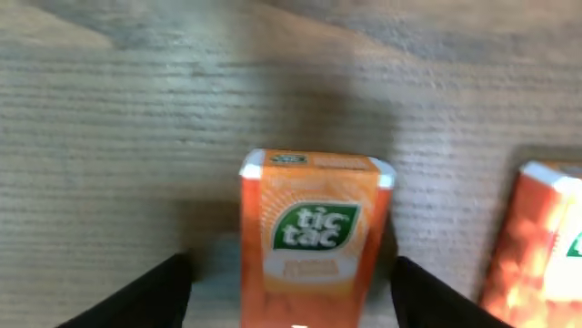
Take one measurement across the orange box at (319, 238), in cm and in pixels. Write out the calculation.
Actual size ≈ 3.7 cm
Opposite edges: (242, 238), (380, 238)
Size in pixels = 380 − 242 = 138 px
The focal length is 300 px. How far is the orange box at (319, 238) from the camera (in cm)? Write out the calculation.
Distance = focal length × actual size / size in pixels = 300 × 3.7 / 138 = 8.0 cm
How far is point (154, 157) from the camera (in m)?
0.09
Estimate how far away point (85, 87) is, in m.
0.08
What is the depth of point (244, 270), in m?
0.08
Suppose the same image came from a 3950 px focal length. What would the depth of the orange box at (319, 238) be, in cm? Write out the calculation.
Distance = focal length × actual size / size in pixels = 3950 × 3.7 / 138 = 105.9 cm
